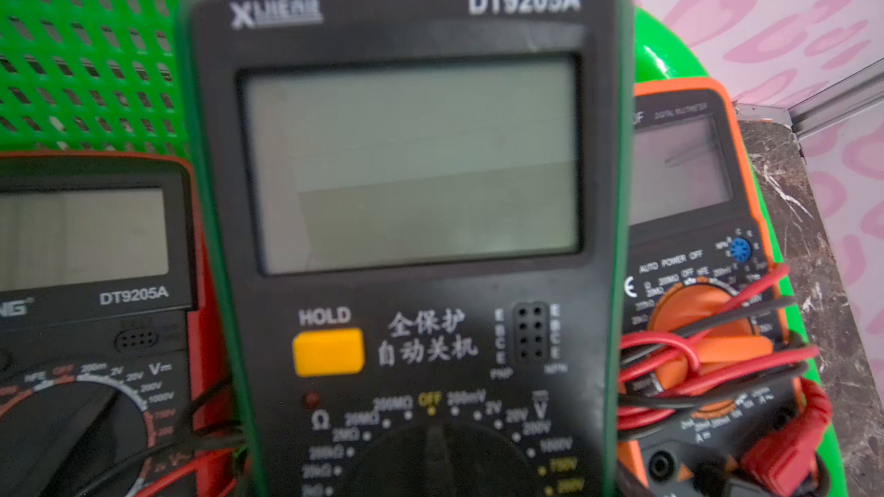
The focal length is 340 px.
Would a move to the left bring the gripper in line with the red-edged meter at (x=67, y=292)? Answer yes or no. yes
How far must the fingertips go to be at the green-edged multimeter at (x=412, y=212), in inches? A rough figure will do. around 3 in
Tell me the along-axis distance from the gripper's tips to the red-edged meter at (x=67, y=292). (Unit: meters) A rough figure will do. around 0.04 m
